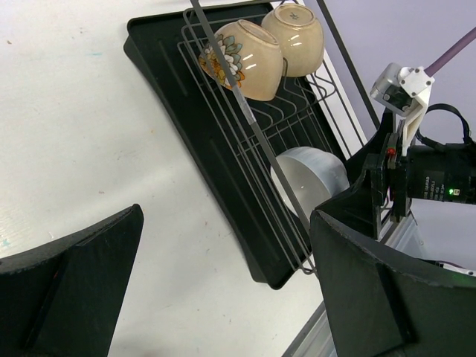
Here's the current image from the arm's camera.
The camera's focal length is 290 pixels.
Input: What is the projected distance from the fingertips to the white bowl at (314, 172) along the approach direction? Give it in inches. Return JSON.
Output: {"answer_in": 6.1}
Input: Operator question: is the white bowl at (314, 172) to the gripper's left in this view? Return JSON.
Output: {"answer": false}
